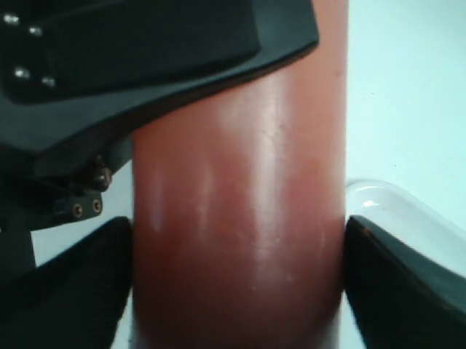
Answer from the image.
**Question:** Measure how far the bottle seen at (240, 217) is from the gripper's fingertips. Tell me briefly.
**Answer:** approx 45 mm

